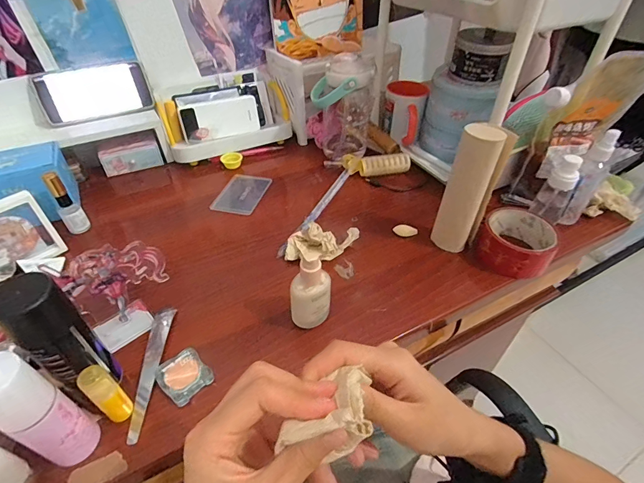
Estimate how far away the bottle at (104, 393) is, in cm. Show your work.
Edges: (83, 369), (129, 417)
Actual size ≈ 5.7 cm
Size in pixels = sqrt((129 - 83)^2 + (417 - 369)^2) = 66 px
Focal length ≈ 360 px
Depth = focal length * actual size / size in pixels = 360 * 5.7 / 66 = 31.1 cm
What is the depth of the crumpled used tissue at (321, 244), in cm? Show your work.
Edges: (287, 239), (358, 238)
Actual size ≈ 9.5 cm
Size in pixels = sqrt((358 - 287)^2 + (239 - 238)^2) = 71 px
Depth = focal length * actual size / size in pixels = 360 * 9.5 / 71 = 48.2 cm
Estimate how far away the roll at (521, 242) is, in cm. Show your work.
Edges: (475, 242), (557, 242)
Actual size ≈ 10.9 cm
Size in pixels = 557 - 475 = 82 px
Depth = focal length * actual size / size in pixels = 360 * 10.9 / 82 = 47.9 cm
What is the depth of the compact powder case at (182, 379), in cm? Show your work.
Edges: (163, 393), (202, 360)
Actual size ≈ 5.0 cm
Size in pixels = sqrt((202 - 163)^2 + (393 - 360)^2) = 51 px
Depth = focal length * actual size / size in pixels = 360 * 5.0 / 51 = 35.3 cm
